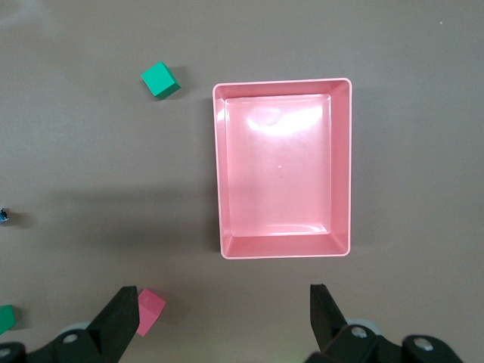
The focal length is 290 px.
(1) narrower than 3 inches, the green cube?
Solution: Yes
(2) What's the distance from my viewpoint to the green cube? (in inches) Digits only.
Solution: 22.1
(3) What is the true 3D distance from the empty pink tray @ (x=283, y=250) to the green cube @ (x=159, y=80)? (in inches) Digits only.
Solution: 16.1
